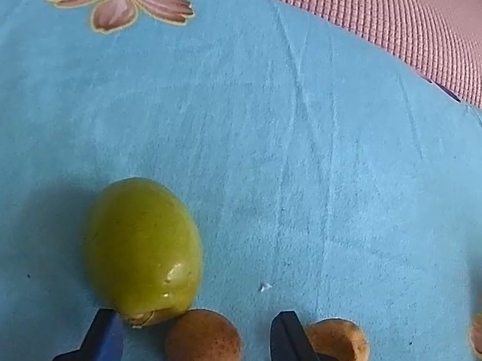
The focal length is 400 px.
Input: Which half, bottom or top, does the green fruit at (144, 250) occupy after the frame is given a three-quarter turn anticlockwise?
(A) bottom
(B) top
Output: (B)
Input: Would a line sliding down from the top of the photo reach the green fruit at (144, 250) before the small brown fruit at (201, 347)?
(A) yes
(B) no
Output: (A)
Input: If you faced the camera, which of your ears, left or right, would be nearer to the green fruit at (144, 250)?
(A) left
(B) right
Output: (B)
